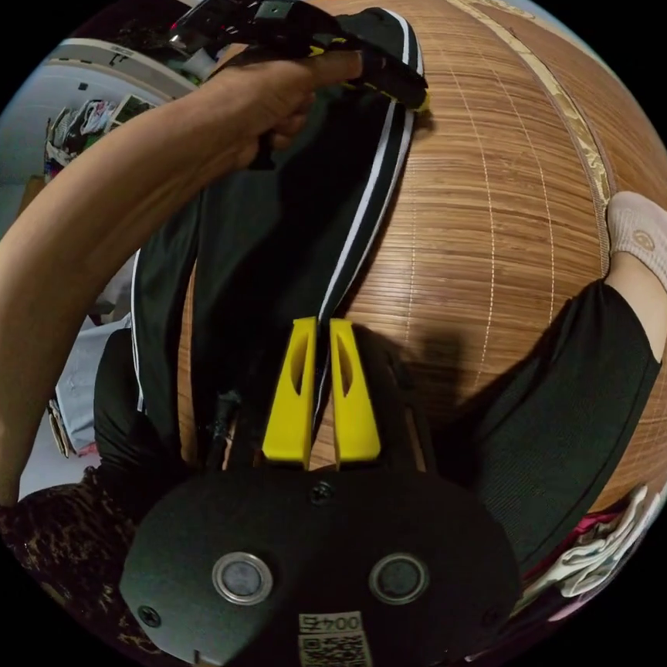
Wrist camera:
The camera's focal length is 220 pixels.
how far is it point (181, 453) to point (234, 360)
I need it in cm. 45.3 cm
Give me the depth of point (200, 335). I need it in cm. 35.4 cm
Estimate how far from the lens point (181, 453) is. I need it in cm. 48.7 cm
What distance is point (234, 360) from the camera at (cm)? 32.9 cm
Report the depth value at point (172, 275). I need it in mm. 386 mm
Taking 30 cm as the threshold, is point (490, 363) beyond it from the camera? no
